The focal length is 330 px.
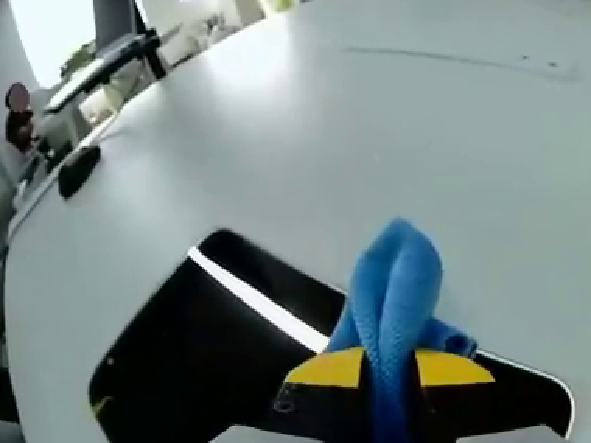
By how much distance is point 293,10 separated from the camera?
772 millimetres

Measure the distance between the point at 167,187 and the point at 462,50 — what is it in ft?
1.169

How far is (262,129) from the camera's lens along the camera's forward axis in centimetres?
30.5

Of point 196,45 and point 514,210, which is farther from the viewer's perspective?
point 196,45

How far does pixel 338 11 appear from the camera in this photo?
60.6 cm

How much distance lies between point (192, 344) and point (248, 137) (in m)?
0.199

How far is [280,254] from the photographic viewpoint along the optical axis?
19.2 centimetres

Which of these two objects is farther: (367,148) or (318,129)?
(318,129)

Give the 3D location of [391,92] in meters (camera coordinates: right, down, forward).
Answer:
(0.086, -0.121, 0.280)

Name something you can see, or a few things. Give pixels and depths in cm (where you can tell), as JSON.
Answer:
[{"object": "dark mirror", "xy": [204, 359]}, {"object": "cloth", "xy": [391, 306], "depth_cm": 10.9}]

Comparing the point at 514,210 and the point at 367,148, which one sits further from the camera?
the point at 367,148

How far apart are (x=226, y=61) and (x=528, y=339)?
60.4 centimetres

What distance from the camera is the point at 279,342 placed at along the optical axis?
15.0cm

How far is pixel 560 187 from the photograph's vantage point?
150mm

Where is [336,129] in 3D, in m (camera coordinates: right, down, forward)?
(0.033, -0.076, 0.263)

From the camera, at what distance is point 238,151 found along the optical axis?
29.1 cm

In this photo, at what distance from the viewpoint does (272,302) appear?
16.6 centimetres
